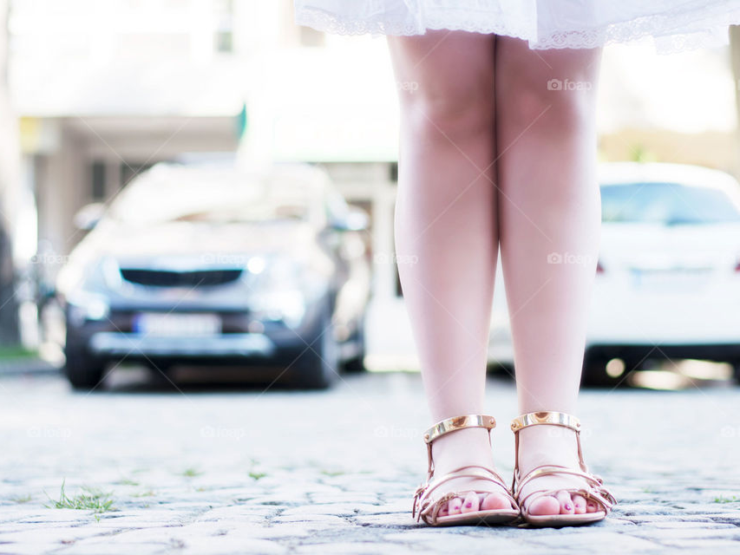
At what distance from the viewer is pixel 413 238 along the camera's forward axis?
206 centimetres

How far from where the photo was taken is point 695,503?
6.98 feet

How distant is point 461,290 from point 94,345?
4800 mm

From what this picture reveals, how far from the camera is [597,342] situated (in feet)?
21.8

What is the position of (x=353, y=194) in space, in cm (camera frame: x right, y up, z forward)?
(-27, 136, 1691)

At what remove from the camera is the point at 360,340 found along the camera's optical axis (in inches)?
315

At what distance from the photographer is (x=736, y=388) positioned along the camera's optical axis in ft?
22.6

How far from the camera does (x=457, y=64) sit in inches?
79.7

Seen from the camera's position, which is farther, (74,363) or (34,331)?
(34,331)

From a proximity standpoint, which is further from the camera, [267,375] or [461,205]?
[267,375]

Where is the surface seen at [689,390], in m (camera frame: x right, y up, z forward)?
(2.11, -0.75, 6.78)

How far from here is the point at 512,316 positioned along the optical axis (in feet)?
6.77

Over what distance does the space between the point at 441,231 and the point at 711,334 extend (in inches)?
197

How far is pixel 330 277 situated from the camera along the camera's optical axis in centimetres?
683

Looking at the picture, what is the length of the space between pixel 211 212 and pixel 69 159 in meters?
12.0

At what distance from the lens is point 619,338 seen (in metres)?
6.61

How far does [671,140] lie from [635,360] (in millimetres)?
10226

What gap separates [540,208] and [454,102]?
27cm

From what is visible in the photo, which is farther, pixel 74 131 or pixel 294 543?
pixel 74 131

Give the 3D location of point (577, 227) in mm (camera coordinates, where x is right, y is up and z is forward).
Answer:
(413, 99, 2047)

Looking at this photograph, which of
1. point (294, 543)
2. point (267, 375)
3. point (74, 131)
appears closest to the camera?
point (294, 543)

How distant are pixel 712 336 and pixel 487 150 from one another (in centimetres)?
493

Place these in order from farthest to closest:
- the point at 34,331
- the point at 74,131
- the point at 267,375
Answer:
the point at 74,131
the point at 34,331
the point at 267,375
